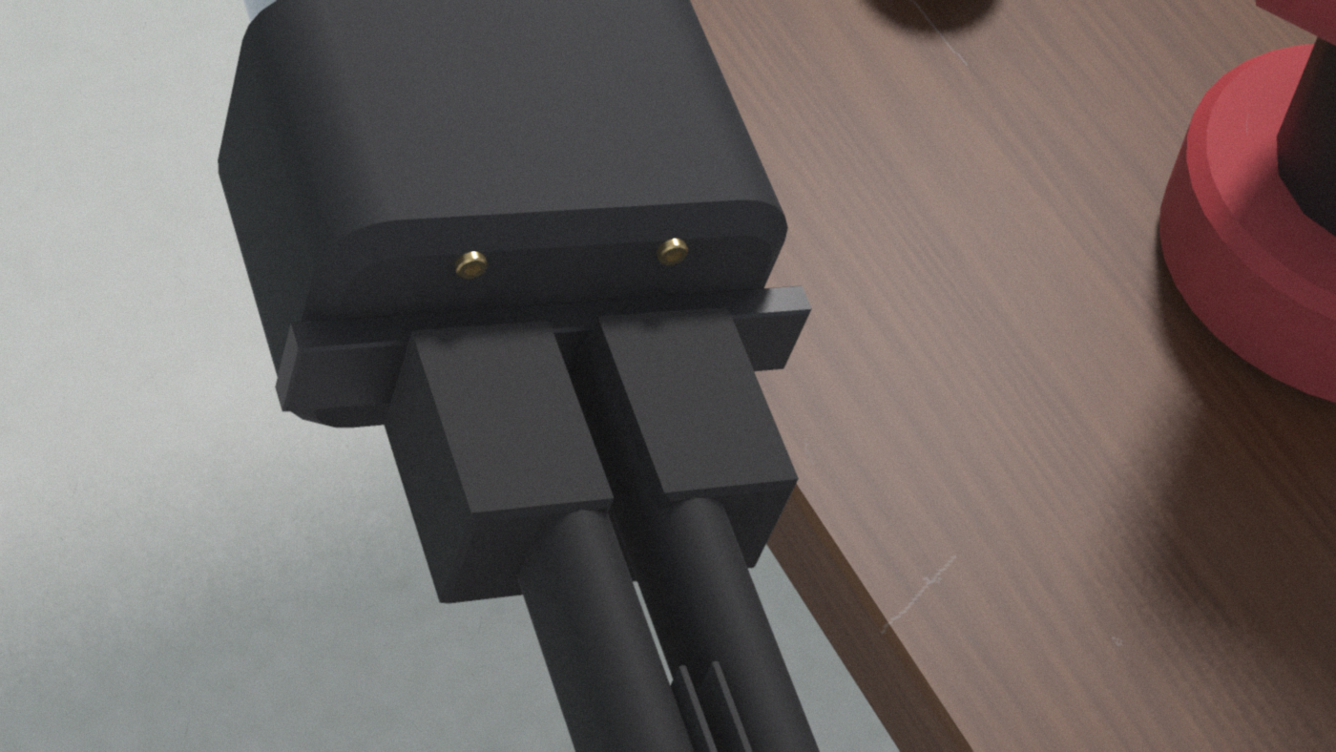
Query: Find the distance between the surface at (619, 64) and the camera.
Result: ~0.449 m.
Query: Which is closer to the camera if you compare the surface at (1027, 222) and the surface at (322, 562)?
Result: The surface at (1027, 222).
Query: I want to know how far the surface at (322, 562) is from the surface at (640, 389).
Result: ~1.352 m.
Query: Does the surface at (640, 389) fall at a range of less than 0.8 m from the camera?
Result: Yes.
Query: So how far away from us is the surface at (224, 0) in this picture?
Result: ~2.075 m.
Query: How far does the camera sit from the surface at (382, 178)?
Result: ~0.418 m.
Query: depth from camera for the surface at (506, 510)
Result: ~0.401 m.
